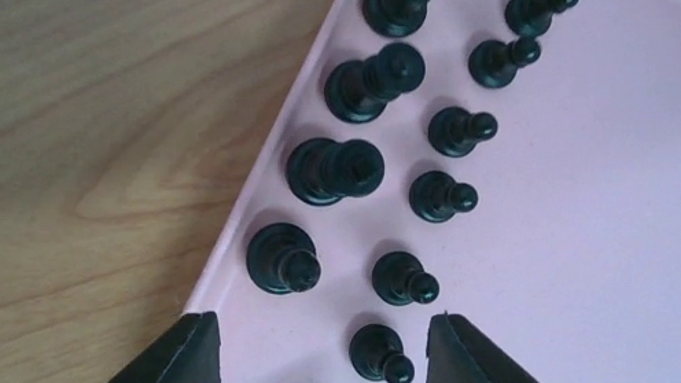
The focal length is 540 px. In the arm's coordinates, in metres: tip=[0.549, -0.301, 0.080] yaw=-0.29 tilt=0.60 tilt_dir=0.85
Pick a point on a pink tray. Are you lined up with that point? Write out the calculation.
Pink tray: pixel (608, 254)
Spot straight below the gripper: (270, 298)
Gap right in the picture ≈ 0.115 m
Gap up in the picture ≈ 0.009 m
Picture right, in the arm's axes = (cos(yaw), sin(yaw)) = (cos(-0.29), sin(-0.29)) = (0.958, -0.286)
Picture up, in the arm's axes = (-sin(yaw), cos(yaw)) = (0.286, 0.958)
Move = gap right · picture right + gap up · picture up = 0.115 · (0.958, -0.286) + 0.009 · (0.286, 0.958) = (0.113, -0.024) m
New position = tip + move = (0.549, -0.301) + (0.113, -0.024) = (0.662, -0.325) m
Length of the move = √(0.113² + (-0.024)²) = 0.116 m
Lined up (within 0.02 m)? 0.116 ≥ 0.02, so no
